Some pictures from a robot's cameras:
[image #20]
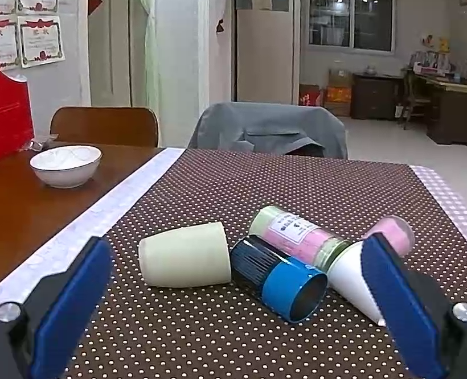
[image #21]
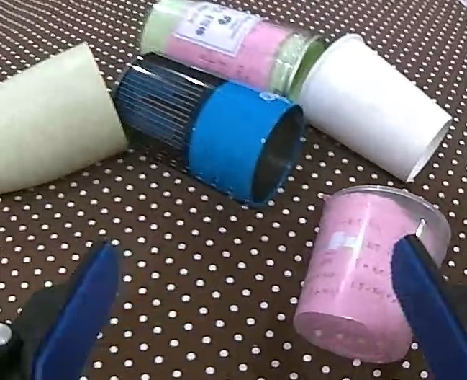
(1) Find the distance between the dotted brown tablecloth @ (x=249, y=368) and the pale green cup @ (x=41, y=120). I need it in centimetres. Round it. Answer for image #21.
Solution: From the dotted brown tablecloth @ (x=249, y=368) to the pale green cup @ (x=41, y=120) it is 18 centimeters.
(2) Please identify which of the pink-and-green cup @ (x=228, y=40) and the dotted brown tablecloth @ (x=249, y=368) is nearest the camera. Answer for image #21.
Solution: Checking the pink-and-green cup @ (x=228, y=40) against the dotted brown tablecloth @ (x=249, y=368), the one with less depth is the dotted brown tablecloth.
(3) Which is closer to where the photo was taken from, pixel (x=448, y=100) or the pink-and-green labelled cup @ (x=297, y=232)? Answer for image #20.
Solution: Comparing pixel (x=448, y=100) with the pink-and-green labelled cup @ (x=297, y=232), the nearer to the camera is the pink-and-green labelled cup @ (x=297, y=232).
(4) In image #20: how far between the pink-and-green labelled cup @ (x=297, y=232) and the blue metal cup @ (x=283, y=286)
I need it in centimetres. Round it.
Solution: As the crow flies, the pink-and-green labelled cup @ (x=297, y=232) to the blue metal cup @ (x=283, y=286) is 10 centimeters.
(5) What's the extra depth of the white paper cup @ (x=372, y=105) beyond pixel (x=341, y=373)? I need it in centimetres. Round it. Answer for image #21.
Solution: The depth of the white paper cup @ (x=372, y=105) exceeds that of pixel (x=341, y=373) by 5 centimeters.
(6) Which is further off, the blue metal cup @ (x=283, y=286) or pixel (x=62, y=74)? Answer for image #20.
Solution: Out of the blue metal cup @ (x=283, y=286) and pixel (x=62, y=74), the one further from the camera is pixel (x=62, y=74).
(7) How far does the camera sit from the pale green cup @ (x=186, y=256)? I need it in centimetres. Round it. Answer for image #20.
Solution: Seen from the camera, the pale green cup @ (x=186, y=256) lies at a depth of 40 centimeters.
